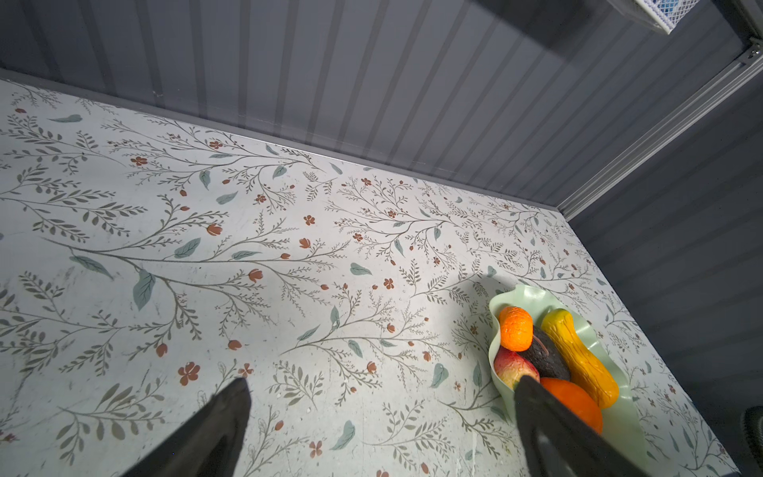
Q1. Estimate the vertical offset, in the gripper's own frame, from the end-effector axis to the orange fruit located at <570, 394>. (in cm) Round it.
A1. Down by 20 cm

Q2. You're looking through the wrist camera. How would you move to aim straight at the pale green fruit bowl located at <624, 434> in cm? Round it.
A2. Right by 30 cm; down by 26 cm

Q3. How far must you still advance to be level with the dark avocado located at <549, 363> in cm? Round it.
A3. ~18 cm

Q4. How far should I advance the hand so its fingertips are level with the pale green fruit bowl located at <624, 434> in cm? Round it.
A4. ~13 cm

